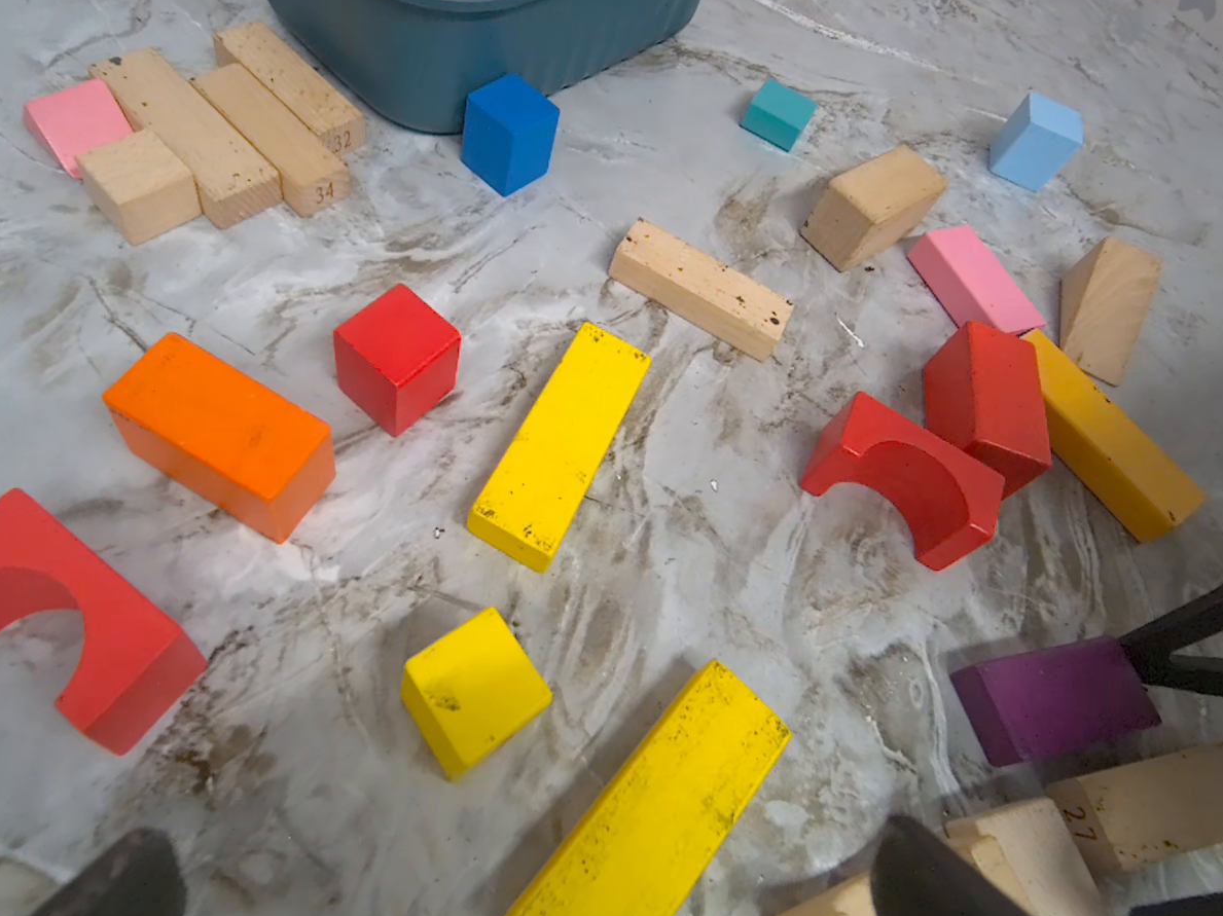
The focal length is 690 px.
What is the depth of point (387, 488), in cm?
22.5
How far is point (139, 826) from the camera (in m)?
0.169
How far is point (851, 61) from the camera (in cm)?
41.5
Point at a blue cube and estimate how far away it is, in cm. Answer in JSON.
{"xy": [1036, 144], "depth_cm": 36.6}
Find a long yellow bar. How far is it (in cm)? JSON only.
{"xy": [1125, 470], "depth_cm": 27.0}
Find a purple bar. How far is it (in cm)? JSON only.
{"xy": [1056, 701], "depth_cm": 21.6}
